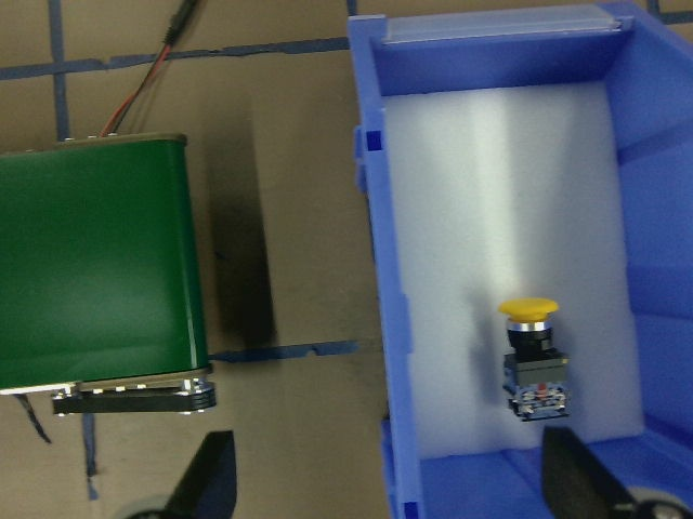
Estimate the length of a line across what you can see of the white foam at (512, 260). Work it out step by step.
Actual span ~ 25.9 cm
Opposite edges: (494, 90), (532, 446)
Span in the image = sqrt((532 - 494)**2 + (446 - 90)**2) = 358 px
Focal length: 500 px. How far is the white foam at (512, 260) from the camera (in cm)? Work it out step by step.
Depth = focal length * actual span / span in the image = 500 * 25.9 / 358 = 36.2 cm
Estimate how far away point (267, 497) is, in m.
0.39
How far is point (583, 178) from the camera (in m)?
0.36
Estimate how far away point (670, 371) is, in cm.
32.8
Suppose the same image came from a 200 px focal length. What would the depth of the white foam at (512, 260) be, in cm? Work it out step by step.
Depth = focal length * actual span / span in the image = 200 * 25.9 / 358 = 14.5 cm
